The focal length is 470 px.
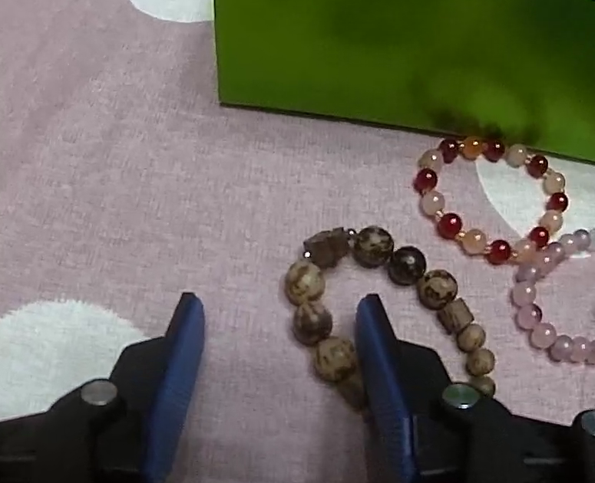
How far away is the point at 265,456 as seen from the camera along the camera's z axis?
0.375ft

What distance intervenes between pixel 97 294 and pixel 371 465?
0.300 ft

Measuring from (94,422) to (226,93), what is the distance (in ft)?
0.42

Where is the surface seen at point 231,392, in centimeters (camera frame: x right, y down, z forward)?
(-1.7, 4.1, 12.2)

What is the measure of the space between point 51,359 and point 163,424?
6.1cm

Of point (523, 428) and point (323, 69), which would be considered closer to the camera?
point (523, 428)

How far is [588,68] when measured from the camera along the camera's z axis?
132 mm

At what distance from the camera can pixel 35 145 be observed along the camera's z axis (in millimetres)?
155

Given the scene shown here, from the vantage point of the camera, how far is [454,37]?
132mm

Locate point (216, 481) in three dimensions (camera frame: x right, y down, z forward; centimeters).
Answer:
(-2.0, 6.3, 11.0)

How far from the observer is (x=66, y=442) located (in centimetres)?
6.5

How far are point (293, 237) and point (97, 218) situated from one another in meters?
0.06

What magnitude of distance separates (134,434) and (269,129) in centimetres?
12.3

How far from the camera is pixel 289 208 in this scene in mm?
152

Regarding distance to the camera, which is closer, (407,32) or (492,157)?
(407,32)

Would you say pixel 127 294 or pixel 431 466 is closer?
pixel 431 466

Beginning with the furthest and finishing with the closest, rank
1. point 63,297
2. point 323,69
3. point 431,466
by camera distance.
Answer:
point 323,69
point 63,297
point 431,466

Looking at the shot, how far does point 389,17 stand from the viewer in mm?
129

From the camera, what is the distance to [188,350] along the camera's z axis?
0.11m

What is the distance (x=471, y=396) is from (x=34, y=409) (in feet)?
0.36

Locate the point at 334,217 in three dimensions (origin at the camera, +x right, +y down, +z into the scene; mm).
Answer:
(12, -8, 152)

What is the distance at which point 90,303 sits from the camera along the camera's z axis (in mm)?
129

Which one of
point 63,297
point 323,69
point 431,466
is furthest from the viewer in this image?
point 323,69
